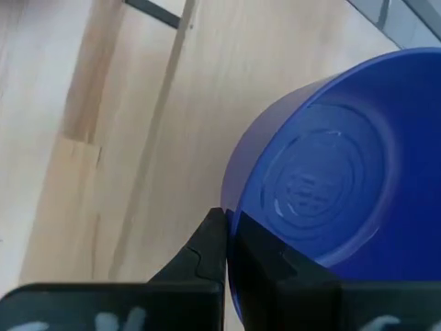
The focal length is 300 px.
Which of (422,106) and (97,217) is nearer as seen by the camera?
(422,106)

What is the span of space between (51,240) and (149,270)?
0.16 m

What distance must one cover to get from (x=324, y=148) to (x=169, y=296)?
0.12 meters

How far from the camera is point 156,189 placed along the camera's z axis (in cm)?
14.0

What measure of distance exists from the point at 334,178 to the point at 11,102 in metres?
0.24

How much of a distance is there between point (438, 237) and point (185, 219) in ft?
0.41

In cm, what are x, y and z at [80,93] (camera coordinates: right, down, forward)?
(-12.3, -6.3, 25.0)

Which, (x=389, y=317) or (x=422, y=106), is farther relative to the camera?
(x=422, y=106)

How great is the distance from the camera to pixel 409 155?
0.502 ft

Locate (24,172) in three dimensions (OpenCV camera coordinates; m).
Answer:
(-0.163, 0.006, 0.233)

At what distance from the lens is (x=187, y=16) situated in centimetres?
14.1

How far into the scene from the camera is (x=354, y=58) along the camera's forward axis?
211mm

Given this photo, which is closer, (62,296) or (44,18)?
(62,296)

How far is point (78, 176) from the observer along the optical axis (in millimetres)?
258

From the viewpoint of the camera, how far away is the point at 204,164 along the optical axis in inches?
6.02

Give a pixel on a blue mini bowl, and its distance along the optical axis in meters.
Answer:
[372, 176], 0.157 meters

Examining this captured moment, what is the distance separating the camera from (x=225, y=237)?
81mm

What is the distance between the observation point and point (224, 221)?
0.09 meters
